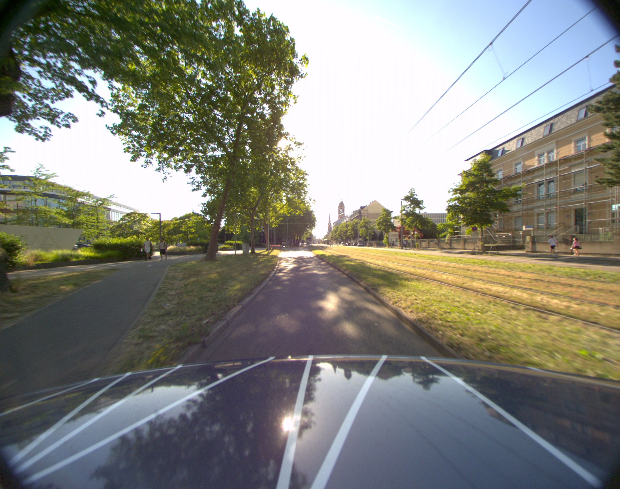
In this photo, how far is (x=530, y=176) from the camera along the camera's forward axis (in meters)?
32.2

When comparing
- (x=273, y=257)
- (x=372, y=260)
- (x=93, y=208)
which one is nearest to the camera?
(x=372, y=260)

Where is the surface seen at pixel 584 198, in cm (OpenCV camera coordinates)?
(3217, -576, 2565)

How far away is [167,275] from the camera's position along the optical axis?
32.8 feet

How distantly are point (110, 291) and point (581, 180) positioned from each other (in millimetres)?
44258

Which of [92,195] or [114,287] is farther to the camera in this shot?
[92,195]

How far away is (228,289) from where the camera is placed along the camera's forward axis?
7.43m

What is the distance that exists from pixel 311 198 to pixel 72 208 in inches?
1471

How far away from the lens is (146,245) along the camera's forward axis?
55.1 ft

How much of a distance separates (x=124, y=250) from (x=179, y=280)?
36.8ft

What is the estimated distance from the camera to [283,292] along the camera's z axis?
7.62 meters

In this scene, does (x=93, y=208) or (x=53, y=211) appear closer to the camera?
(x=53, y=211)

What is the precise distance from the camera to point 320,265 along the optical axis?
51.0 feet

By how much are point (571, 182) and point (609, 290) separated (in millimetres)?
33118

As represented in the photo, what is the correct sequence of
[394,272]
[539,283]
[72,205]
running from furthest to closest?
[72,205] → [394,272] → [539,283]

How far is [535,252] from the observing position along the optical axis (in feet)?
75.1

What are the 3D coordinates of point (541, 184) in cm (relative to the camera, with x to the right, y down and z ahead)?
(3272, -882, 3098)

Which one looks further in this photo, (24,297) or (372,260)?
(372,260)

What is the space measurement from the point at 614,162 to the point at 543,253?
950cm

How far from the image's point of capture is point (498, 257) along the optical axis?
21.4 meters

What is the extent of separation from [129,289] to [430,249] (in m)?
43.3

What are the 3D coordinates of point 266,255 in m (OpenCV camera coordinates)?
(-5.42, 1.04, 26.63)

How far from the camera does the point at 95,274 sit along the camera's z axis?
33.3 feet
